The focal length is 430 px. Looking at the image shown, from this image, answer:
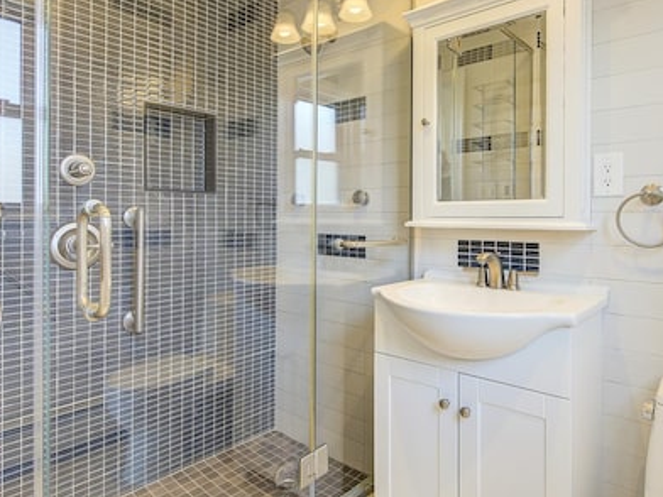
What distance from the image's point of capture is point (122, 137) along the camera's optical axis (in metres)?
1.78

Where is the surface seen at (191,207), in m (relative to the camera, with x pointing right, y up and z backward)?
(-0.59, 0.19, -1.96)

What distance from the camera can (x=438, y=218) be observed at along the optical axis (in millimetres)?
1555

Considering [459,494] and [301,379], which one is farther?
[301,379]

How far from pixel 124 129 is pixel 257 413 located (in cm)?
132

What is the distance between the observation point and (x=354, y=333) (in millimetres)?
1796

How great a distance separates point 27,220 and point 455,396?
1.62m

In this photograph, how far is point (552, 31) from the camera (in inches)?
48.1

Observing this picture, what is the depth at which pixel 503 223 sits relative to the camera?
1373 millimetres

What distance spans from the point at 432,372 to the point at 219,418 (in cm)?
116

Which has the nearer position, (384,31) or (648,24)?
(648,24)

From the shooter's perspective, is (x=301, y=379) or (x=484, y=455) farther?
(x=301, y=379)

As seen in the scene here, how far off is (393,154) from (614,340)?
3.45 feet

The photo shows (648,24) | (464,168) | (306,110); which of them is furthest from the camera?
(306,110)

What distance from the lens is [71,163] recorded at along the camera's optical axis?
1.62 metres

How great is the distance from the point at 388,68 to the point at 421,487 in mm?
1533

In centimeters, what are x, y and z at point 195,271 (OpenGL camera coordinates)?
(-58, -9, -200)

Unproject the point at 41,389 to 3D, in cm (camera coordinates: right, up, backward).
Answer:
(-76, -37, -128)

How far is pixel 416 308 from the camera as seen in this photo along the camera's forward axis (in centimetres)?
116

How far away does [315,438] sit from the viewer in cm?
170

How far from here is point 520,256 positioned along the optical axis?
1.43 m

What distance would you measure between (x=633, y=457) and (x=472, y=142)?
1092 millimetres

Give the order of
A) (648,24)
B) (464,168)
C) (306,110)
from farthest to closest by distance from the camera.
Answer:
(306,110) → (464,168) → (648,24)
